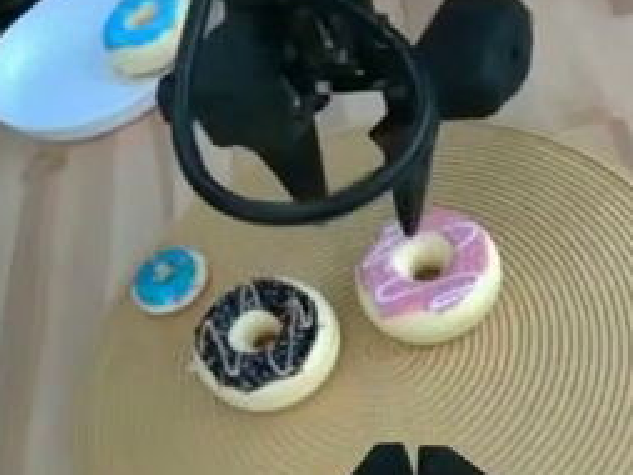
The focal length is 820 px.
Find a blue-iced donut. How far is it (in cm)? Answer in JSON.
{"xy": [171, 276], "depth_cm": 51.4}
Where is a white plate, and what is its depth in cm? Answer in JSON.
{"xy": [56, 91], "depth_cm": 65.7}
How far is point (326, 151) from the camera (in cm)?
56.0
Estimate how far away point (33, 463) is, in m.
0.48
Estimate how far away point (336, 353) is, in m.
0.46
